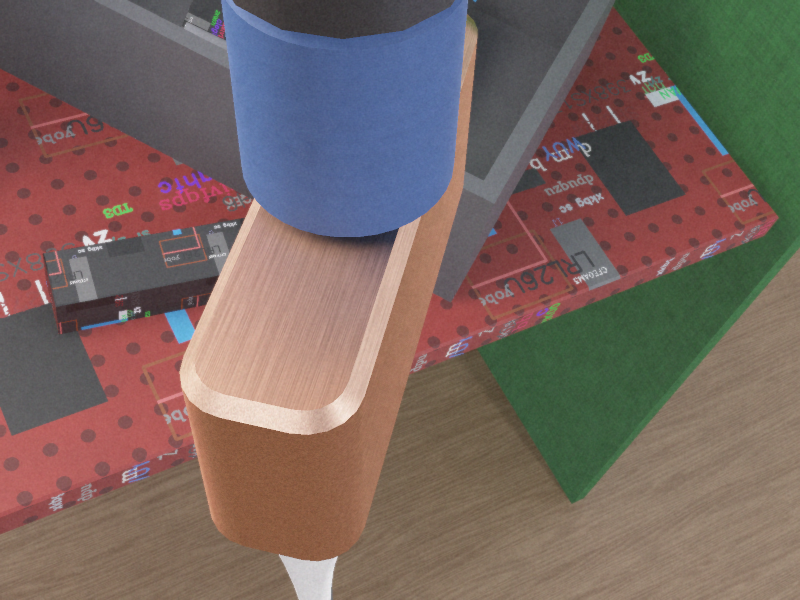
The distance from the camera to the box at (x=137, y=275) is 737mm.
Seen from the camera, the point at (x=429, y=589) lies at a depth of 1370mm.
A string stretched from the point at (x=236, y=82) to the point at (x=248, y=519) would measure 93mm.
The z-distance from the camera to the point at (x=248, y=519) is 242mm.
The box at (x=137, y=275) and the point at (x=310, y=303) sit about 535mm from each other.
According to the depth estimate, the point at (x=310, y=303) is 225mm from the camera.
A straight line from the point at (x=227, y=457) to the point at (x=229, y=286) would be 34mm long.
